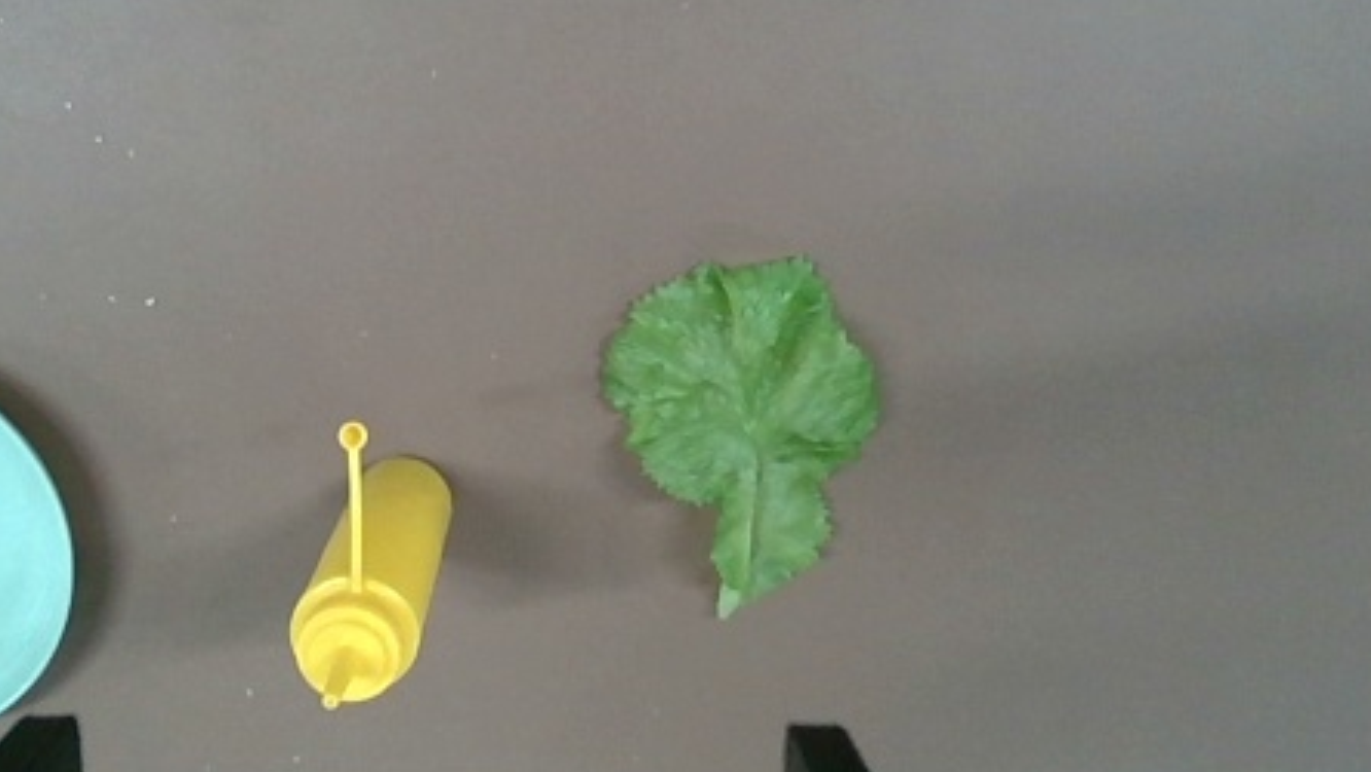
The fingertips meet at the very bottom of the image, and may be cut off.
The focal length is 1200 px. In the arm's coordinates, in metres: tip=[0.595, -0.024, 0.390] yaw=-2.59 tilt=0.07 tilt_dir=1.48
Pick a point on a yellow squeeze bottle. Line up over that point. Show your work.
Yellow squeeze bottle: at (372, 582)
Spot straight below the gripper: (529, 297)
Offset right in the picture ≈ -0.031 m
Offset up in the picture ≈ -0.028 m
Picture right, in the arm's axes = (cos(yaw), sin(yaw)) = (cos(-2.59), sin(-2.59)) = (-0.852, -0.524)
Picture up, in the arm's axes = (-sin(yaw), cos(yaw)) = (0.524, -0.852)
Move = offset right × picture right + offset up × picture up = -0.031 × (-0.852, -0.524) + (-0.028) × (0.524, -0.852) = (0.012, 0.040) m
Target = tip + move = (0.595, -0.024) + (0.012, 0.040) = (0.607, 0.016) m
Distance to move = √(0.012² + 0.040²) = 0.042 m
Lined up already (within 0.02 m)? 0.042 ≥ 0.02, so no
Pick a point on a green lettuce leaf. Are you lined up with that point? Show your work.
Green lettuce leaf: at (745, 390)
Spot straight below the gripper: (529, 297)
Offset right in the picture ≈ 0.098 m
Offset up in the picture ≈ -0.041 m
Picture right, in the arm's axes = (cos(yaw), sin(yaw)) = (cos(-2.59), sin(-2.59)) = (-0.852, -0.524)
Picture up, in the arm's axes = (-sin(yaw), cos(yaw)) = (0.524, -0.852)
Move = offset right × picture right + offset up × picture up = 0.098 × (-0.852, -0.524) + (-0.041) × (0.524, -0.852) = (-0.105, -0.016) m
Target = tip + move = (0.595, -0.024) + (-0.105, -0.016) = (0.490, -0.040) m
Distance to move = √((-0.105)² + (-0.016)²) = 0.106 m
Lined up (within 0.02 m)? 0.106 ≥ 0.02, so no
